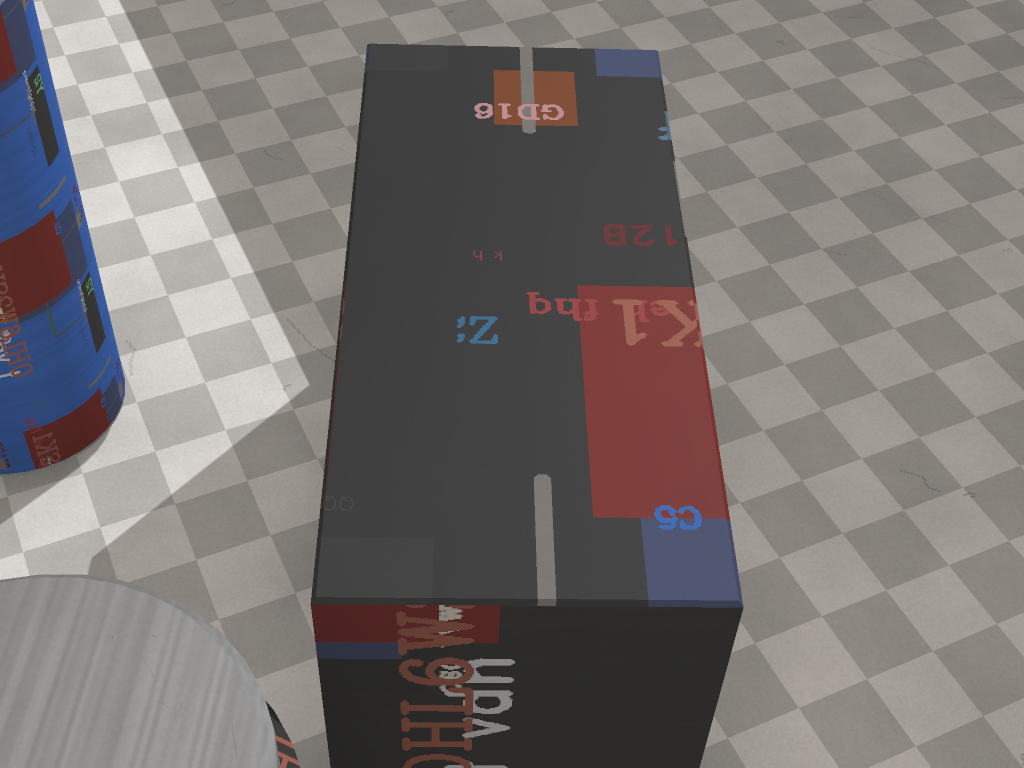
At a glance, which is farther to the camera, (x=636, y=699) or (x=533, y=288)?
(x=533, y=288)

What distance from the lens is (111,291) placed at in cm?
40.5

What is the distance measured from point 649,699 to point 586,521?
0.036 metres

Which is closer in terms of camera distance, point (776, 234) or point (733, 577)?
point (733, 577)

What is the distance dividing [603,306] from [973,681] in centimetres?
13.5

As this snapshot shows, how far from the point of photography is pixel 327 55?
0.492 m

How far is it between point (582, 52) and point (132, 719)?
0.640ft

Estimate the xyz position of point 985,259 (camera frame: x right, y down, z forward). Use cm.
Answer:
(14.6, -3.8, 42.9)

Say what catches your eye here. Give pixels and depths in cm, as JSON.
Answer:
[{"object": "box", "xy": [520, 427], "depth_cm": 24.8}]

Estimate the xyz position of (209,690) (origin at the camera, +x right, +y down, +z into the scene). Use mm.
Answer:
(-44, 45, 203)

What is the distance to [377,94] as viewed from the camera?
0.315 metres

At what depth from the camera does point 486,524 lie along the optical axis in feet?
0.763

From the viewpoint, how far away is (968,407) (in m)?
0.386

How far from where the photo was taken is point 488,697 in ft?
0.797

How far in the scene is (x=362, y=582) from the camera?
0.224 meters

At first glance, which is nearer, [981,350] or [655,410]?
[655,410]

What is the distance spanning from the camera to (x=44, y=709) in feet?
0.657
